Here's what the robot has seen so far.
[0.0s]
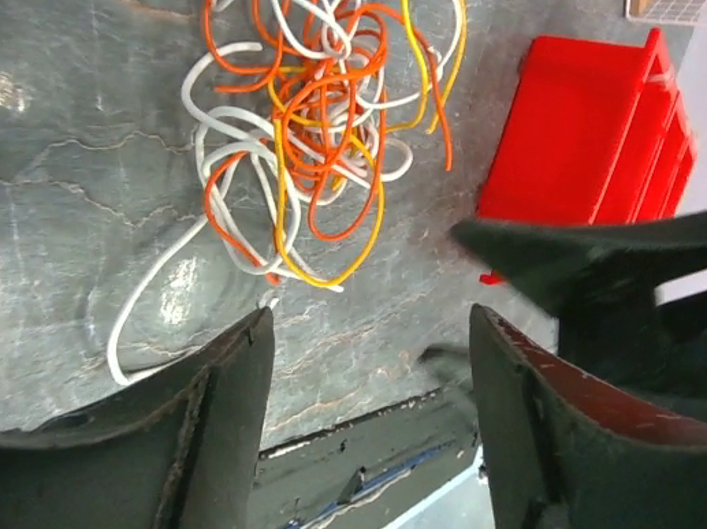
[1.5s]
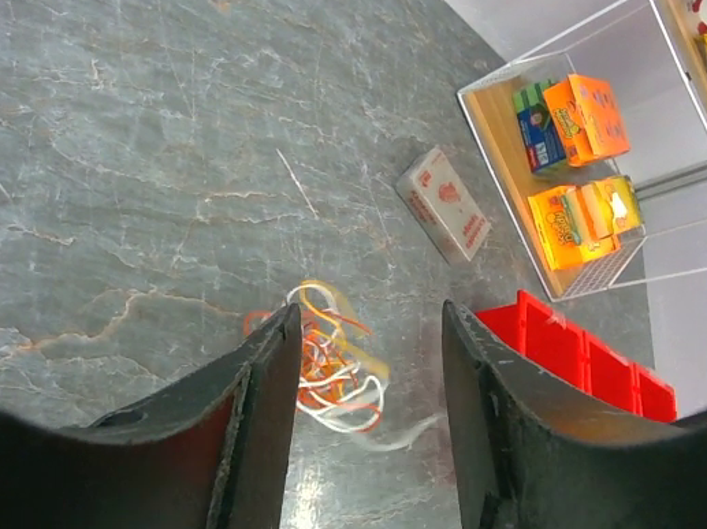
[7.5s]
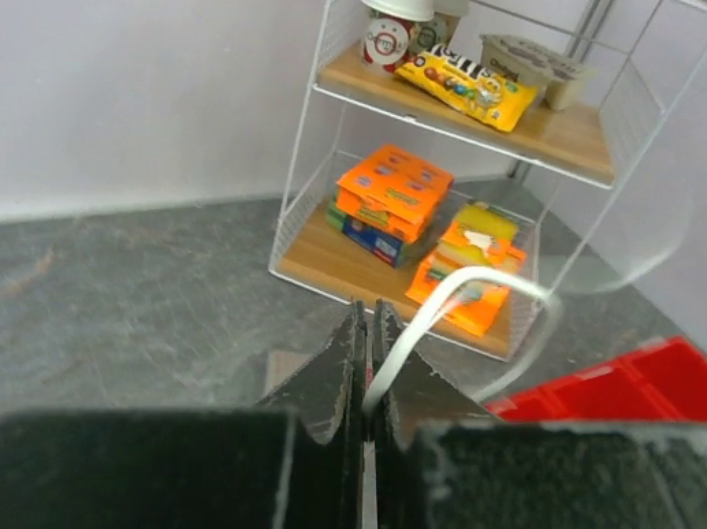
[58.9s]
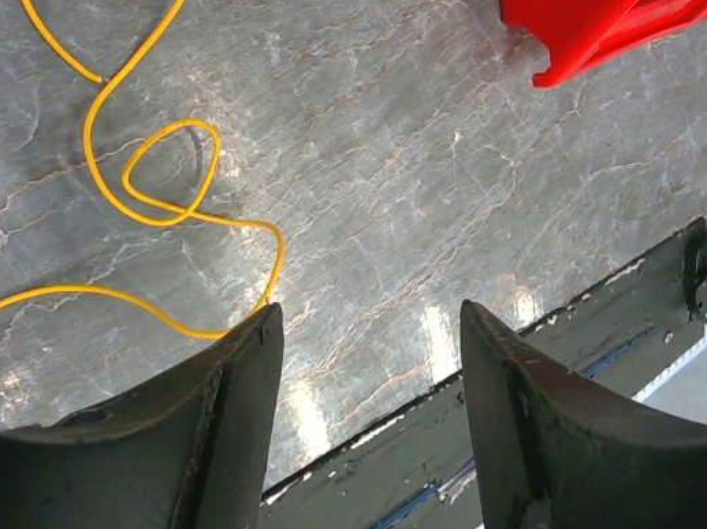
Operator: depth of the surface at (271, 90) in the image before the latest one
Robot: 685 mm.
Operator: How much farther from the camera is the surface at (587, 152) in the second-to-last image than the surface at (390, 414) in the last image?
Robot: 231 mm.
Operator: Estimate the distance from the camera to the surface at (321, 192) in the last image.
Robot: 213 mm.
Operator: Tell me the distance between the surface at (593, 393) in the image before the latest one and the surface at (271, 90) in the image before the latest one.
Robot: 520 mm.
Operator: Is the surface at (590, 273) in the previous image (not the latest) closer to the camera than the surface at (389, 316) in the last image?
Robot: Nope.
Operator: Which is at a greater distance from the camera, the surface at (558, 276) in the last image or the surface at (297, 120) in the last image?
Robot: The surface at (558, 276) in the last image.
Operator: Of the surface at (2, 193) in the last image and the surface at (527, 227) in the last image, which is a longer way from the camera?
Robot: The surface at (527, 227) in the last image.
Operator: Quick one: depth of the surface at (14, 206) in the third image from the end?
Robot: 321 mm.
